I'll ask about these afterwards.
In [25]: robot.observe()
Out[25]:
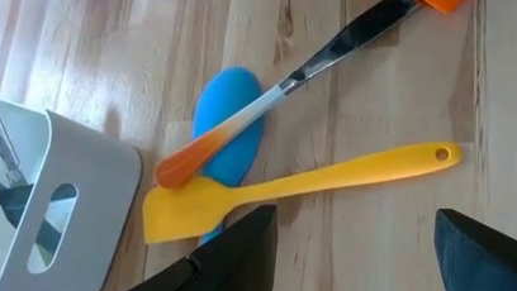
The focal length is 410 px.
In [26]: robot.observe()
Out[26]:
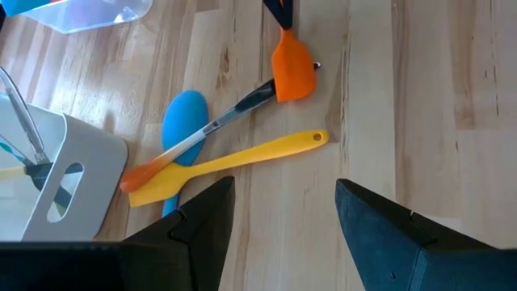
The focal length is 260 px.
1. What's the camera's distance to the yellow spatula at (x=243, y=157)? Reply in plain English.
It's 9.7 inches away.
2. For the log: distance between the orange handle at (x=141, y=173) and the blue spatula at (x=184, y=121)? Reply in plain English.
approx 2.7 inches
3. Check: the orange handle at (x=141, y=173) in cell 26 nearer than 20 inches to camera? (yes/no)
Yes
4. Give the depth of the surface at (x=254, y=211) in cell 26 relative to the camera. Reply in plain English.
Looks like 9.6 inches.
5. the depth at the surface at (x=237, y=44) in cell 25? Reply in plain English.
About 12.3 inches.
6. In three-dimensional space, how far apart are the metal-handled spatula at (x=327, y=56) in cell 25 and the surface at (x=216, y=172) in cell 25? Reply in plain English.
Just about 4.1 inches.
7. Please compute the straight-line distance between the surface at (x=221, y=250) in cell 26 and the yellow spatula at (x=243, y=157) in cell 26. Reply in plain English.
Close to 6.4 inches.
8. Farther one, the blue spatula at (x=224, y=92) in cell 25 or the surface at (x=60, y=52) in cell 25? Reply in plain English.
It would be the surface at (x=60, y=52) in cell 25.
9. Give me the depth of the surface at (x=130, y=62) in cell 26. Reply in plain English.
The surface at (x=130, y=62) in cell 26 sits about 13.5 inches away.
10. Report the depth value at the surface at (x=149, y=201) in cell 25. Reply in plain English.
Maybe 11.3 inches.
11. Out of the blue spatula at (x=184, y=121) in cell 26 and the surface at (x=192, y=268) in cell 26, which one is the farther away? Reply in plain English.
the blue spatula at (x=184, y=121) in cell 26
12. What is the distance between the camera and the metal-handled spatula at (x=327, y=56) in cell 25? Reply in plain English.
About 10.2 inches.
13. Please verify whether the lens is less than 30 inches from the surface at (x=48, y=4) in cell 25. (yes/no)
Yes
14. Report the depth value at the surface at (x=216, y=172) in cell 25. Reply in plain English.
Somewhere near 10.8 inches.
